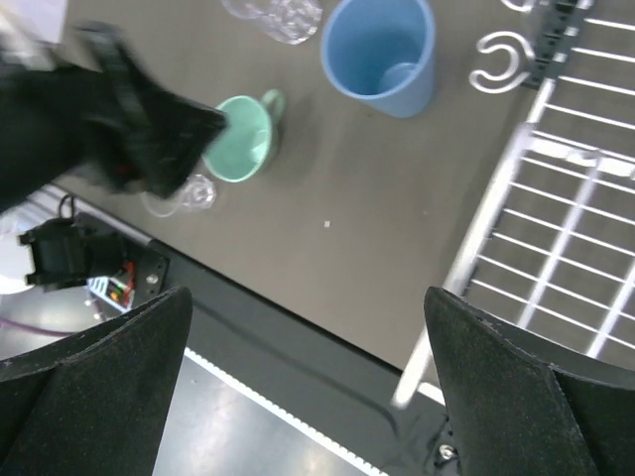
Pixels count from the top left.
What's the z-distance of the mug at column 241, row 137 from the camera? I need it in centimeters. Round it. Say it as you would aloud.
forty-eight centimetres
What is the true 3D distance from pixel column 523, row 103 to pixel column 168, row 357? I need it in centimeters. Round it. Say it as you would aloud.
thirty-nine centimetres
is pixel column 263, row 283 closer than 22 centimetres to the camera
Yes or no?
no
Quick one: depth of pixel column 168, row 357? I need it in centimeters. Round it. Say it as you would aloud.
twelve centimetres
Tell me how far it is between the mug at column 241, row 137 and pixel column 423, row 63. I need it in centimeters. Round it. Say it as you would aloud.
twenty-six centimetres
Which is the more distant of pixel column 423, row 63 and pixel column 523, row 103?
pixel column 523, row 103
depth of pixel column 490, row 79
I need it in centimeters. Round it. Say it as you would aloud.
thirty-eight centimetres
